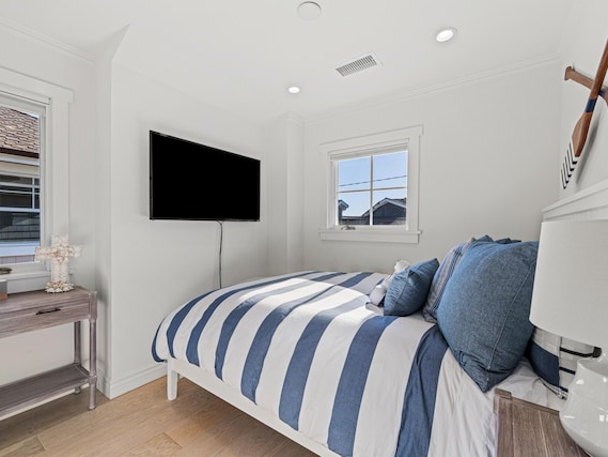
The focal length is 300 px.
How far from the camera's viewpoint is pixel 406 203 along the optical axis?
2845 millimetres

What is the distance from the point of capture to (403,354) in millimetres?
1115

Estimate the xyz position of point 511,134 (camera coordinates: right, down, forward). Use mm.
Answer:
(1588, -720, 2318)

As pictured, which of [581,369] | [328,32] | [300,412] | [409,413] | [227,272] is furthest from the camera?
[227,272]

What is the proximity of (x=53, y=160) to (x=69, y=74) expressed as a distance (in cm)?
63

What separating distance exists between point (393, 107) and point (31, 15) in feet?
8.91

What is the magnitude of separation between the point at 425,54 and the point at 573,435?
2350 mm

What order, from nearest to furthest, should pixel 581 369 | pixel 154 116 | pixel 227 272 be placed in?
pixel 581 369
pixel 154 116
pixel 227 272

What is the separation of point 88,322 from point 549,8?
3.57 m

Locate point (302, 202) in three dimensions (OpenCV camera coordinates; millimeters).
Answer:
(-14, -294, 3444)

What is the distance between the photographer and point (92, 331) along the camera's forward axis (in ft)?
6.32

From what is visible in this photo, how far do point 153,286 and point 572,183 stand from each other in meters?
2.89

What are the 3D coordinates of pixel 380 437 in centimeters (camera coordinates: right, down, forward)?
(27, 72, 104)

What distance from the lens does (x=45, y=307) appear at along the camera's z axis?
5.66 ft

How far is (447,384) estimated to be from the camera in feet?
3.30

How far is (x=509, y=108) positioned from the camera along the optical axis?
2.33 metres

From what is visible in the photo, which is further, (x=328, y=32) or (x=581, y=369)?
(x=328, y=32)

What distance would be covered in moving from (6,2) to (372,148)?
9.13 feet

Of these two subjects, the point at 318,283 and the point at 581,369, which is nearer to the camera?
the point at 581,369

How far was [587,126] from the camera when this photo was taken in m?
1.33

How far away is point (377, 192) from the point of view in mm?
3080

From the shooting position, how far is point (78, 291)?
194 centimetres

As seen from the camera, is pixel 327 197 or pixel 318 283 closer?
pixel 318 283
